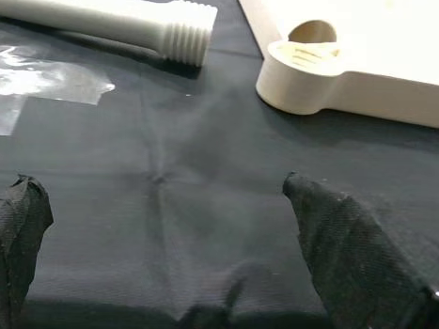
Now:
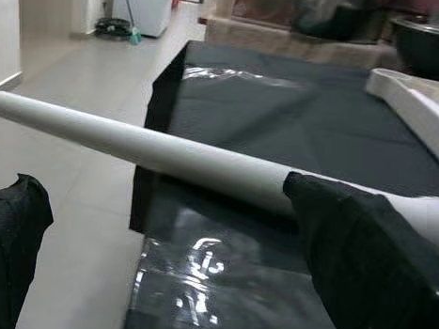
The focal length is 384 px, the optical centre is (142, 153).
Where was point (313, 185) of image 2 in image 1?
on the gripper
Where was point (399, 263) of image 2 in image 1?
on the gripper
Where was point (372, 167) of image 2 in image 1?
hidden
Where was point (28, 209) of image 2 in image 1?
on the gripper
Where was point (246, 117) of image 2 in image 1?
out of view
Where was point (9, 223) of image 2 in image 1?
on the gripper
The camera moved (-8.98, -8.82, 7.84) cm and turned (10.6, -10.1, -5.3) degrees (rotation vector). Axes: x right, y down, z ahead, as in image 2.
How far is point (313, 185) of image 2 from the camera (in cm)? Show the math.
Match in image 1: it moves with the camera, so can't triangulate
Estimated depth: about 9.5 cm
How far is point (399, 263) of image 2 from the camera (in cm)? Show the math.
Match in image 1: it moves with the camera, so can't triangulate
Estimated depth: about 6.5 cm
